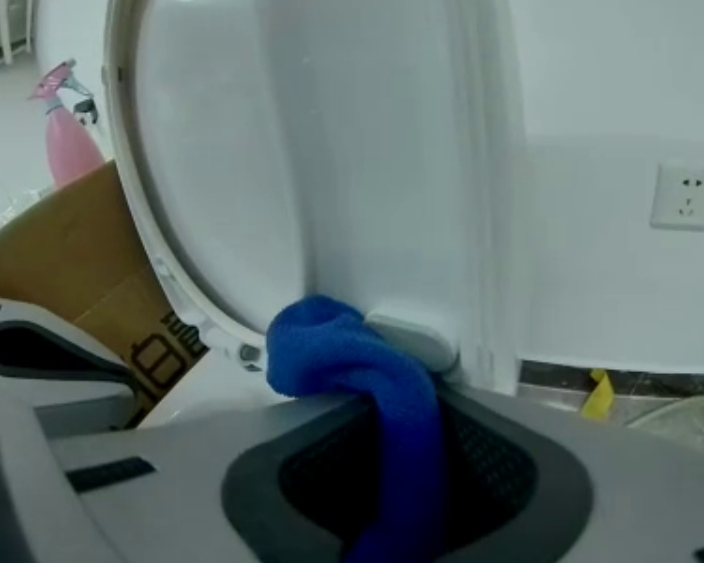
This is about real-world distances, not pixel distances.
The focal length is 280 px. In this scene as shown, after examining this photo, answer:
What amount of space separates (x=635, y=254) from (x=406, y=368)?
1.282 feet

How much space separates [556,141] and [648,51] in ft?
0.478

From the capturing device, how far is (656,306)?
0.273m

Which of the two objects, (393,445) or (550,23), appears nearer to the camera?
(393,445)

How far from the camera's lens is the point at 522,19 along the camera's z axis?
0.188m

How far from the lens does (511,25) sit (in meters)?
0.196

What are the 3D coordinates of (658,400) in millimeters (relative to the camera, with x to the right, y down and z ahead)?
(611, 279, 360)

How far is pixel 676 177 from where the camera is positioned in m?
0.176

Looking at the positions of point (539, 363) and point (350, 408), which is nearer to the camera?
point (350, 408)

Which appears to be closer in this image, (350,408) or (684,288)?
(350,408)

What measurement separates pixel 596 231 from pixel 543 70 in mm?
215

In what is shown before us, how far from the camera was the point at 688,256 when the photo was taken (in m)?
0.208

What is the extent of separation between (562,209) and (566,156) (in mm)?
71

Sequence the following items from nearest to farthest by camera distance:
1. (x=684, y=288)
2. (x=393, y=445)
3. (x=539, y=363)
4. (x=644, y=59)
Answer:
(x=393, y=445)
(x=644, y=59)
(x=684, y=288)
(x=539, y=363)

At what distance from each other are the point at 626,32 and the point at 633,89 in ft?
0.201

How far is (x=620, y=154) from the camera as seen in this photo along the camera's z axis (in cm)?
20.8

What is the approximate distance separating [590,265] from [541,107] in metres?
0.230

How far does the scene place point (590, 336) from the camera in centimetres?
37.3

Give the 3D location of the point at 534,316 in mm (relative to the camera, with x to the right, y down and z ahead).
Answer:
(302, 66, 415)

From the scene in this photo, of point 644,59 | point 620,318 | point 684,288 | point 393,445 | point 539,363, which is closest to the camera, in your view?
point 393,445

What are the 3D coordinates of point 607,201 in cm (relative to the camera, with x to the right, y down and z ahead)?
(30.5, -9.4, 24.7)

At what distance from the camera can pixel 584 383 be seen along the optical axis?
0.450m

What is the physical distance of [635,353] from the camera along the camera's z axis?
33.7cm
